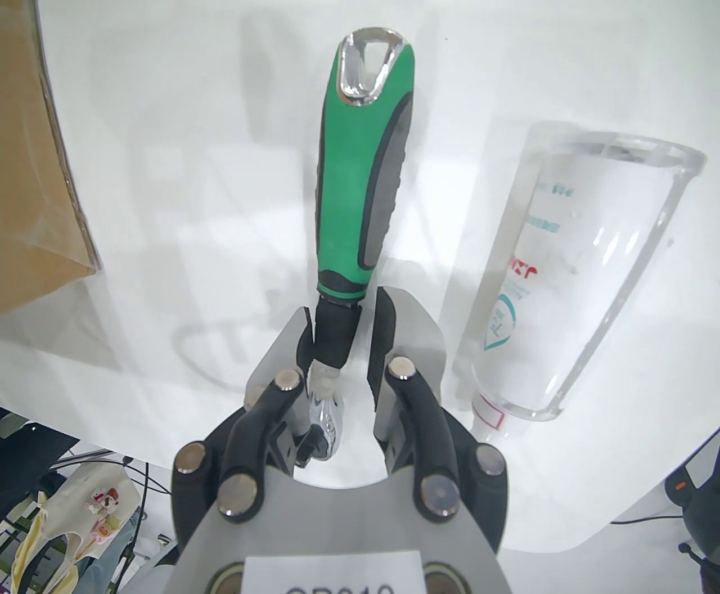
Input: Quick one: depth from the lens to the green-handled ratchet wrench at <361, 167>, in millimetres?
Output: That's 78mm.
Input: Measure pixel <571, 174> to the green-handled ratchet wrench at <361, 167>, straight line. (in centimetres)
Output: I'd say 6.0cm.
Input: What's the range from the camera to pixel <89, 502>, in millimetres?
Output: 936mm from the camera.
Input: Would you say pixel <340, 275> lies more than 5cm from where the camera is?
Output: yes
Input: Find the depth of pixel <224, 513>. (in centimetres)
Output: That's 5.2cm.
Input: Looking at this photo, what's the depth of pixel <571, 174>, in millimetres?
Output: Roughly 74mm from the viewpoint.
